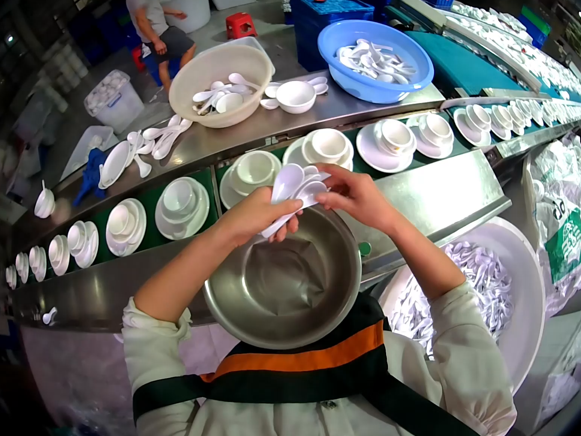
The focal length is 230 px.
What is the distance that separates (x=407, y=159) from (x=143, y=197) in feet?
2.402

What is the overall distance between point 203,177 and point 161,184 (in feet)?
0.429

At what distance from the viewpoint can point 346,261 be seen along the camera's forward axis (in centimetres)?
36.1

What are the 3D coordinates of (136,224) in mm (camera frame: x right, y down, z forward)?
(-389, 21, 491)

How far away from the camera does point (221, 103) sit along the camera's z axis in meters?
0.514

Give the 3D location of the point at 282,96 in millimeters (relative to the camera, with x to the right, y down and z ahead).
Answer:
(-22, -309, 531)

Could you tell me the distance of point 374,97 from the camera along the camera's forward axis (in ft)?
1.775

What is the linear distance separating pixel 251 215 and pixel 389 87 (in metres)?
0.505

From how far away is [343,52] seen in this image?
1.831ft

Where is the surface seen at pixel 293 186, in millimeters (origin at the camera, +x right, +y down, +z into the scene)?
(4, -45, 327)

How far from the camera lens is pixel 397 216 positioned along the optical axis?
0.309m

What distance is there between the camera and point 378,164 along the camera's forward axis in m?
0.523

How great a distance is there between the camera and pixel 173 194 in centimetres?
49.7

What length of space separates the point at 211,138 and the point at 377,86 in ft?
1.506

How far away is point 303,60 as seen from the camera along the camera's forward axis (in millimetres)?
1728

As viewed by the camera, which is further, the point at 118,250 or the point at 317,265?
the point at 118,250

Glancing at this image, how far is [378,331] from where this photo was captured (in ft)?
0.829

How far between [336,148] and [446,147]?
32.8 cm

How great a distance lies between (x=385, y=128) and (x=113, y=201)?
79.1 centimetres
